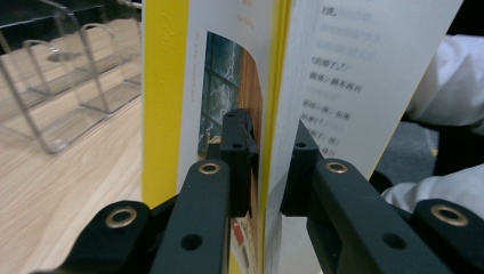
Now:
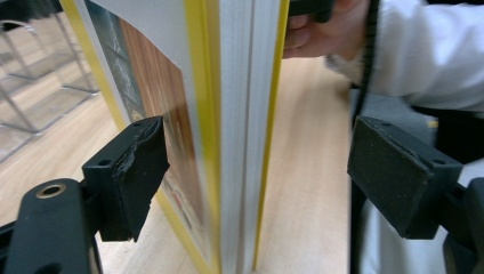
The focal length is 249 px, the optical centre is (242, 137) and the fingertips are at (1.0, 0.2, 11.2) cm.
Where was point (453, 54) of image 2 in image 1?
[450, 77]
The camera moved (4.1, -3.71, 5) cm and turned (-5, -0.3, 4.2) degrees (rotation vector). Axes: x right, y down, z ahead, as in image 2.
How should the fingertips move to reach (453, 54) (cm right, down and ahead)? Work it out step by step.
Match in image 1: (450, 77)
Lens distortion: small
With the camera's turn undone = (450, 77) rotated by (5, 0.3, -4.2) degrees = (452, 37)
Shift in y = 37 − 54 = -17 px
Pixels from centre = 37 − 137 = -100 px
Depth = (focal length × move down − pixels from centre × move ahead) ÷ shift = (249 × (-3.71) − (-100) × 5) ÷ (-17) = (-923.79 − (-500)) ÷ (-17) = -423.79 ÷ (-17) = 24.9 cm
Right of the camera ≈ 21.4 cm
Down from the camera ≈ -8.4 cm
From the fingertips = (right, down, depth) − fingertips = (21.4, -8.4, 24.9) − (1.0, 0.2, 11.2) = (20.4, -8.6, 13.7) cm
Between the fingers? no
